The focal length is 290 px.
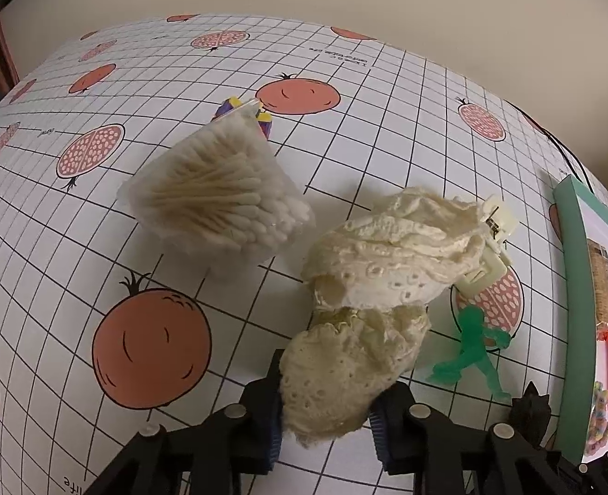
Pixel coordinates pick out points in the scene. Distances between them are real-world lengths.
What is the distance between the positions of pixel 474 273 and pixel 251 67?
0.862 feet

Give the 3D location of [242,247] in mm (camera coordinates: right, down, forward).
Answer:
(-25, 0, 113)

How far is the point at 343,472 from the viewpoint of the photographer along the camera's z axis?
0.332 feet

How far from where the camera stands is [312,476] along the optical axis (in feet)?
0.326

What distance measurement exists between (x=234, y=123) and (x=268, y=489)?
0.174 m

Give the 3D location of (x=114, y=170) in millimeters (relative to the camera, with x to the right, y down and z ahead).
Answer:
(-138, -61, 169)

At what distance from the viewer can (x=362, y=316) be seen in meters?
0.094

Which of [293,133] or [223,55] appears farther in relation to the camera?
[223,55]

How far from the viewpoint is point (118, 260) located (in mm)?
139

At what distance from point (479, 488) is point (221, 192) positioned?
0.139 m

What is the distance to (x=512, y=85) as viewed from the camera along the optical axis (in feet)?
1.021

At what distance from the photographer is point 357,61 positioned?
0.266 m

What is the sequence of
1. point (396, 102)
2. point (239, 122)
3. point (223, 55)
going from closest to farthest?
point (239, 122) < point (396, 102) < point (223, 55)

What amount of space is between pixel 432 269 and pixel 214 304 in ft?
0.333

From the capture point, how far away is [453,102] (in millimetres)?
255

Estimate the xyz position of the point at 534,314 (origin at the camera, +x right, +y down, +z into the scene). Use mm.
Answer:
(163, 42, 148)

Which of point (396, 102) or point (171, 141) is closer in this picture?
point (171, 141)

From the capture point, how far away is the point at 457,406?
11.9 centimetres

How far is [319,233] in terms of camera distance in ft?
0.516

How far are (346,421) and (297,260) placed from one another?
0.284ft

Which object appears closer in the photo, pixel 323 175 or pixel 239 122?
pixel 239 122

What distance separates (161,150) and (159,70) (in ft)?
0.489

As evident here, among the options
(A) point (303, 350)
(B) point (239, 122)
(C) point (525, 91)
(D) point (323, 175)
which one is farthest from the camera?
(C) point (525, 91)
